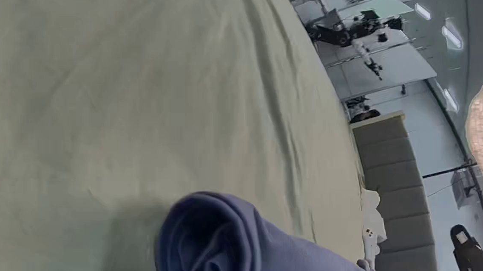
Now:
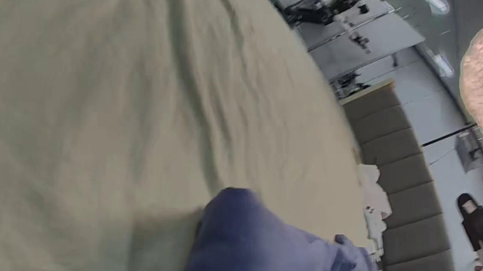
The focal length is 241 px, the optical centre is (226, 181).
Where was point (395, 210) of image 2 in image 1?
[390, 236]
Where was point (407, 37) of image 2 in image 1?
[420, 70]
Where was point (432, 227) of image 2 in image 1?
[423, 256]
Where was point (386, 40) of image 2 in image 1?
[400, 70]
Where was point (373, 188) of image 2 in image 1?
[372, 213]
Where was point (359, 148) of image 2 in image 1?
[363, 173]
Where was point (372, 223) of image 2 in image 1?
[368, 246]
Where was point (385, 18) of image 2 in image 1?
[400, 47]
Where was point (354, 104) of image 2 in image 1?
[364, 129]
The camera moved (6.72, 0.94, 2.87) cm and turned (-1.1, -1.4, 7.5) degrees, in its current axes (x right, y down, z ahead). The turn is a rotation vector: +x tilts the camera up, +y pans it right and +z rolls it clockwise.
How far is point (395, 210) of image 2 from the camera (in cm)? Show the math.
Match in image 1: (390, 236)
Lens distortion: too large to triangulate
Estimated depth ≈ 95.1 cm
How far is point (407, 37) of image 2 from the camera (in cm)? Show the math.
Match in image 1: (420, 70)
Lens distortion: too large to triangulate
Estimated depth ≈ 207.5 cm
